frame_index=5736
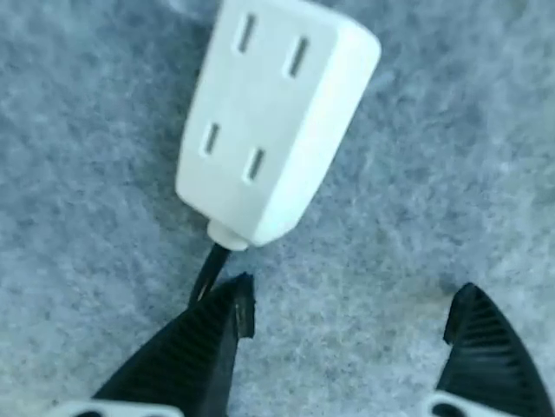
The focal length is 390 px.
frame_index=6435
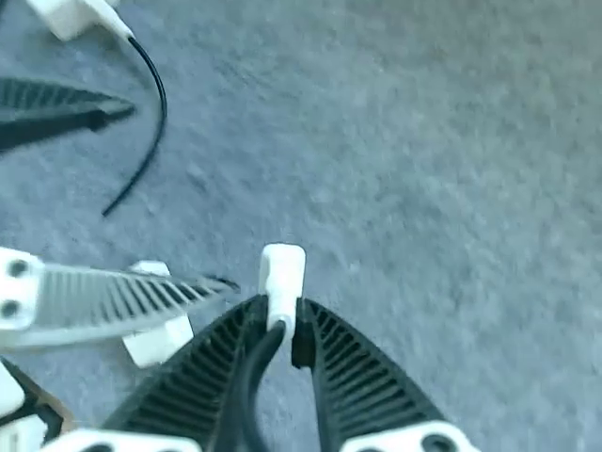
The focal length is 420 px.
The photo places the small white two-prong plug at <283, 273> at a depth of thirteen centimetres.
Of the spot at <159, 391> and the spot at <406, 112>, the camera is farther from the spot at <406, 112>.
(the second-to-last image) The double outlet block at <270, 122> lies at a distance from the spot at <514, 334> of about seven centimetres.
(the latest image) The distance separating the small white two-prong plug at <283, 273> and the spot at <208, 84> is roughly seventeen centimetres.
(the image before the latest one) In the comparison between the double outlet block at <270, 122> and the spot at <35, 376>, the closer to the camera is the double outlet block at <270, 122>.
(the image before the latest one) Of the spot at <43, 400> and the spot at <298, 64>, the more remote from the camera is the spot at <43, 400>.
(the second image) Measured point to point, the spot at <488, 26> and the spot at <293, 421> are twenty-six centimetres apart.
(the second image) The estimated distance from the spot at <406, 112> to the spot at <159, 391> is twenty-one centimetres.
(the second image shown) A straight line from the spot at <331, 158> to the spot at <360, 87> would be five centimetres long.
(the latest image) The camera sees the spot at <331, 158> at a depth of twenty-five centimetres.
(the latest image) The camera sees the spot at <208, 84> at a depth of twenty-six centimetres.
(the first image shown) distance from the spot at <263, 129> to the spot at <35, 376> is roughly twelve centimetres
